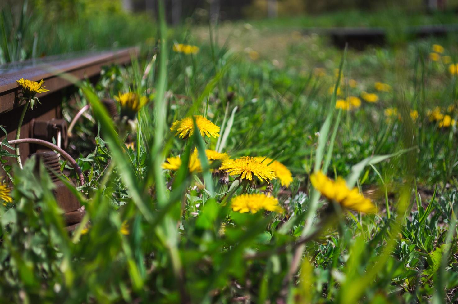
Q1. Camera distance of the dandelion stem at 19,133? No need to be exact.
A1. 0.73 m

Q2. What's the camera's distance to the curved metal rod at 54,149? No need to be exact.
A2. 0.71 m

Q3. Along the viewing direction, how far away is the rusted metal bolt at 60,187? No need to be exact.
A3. 0.65 m

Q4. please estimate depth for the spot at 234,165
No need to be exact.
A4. 0.70 m

